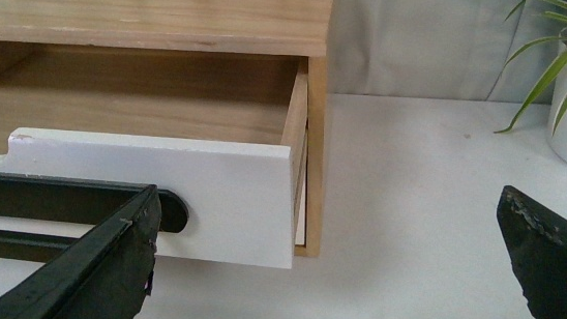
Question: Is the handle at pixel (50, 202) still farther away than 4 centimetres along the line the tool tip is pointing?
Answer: yes

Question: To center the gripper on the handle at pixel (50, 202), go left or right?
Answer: left

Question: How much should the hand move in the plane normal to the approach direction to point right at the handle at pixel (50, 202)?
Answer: left 12.4 centimetres, down 7.2 centimetres

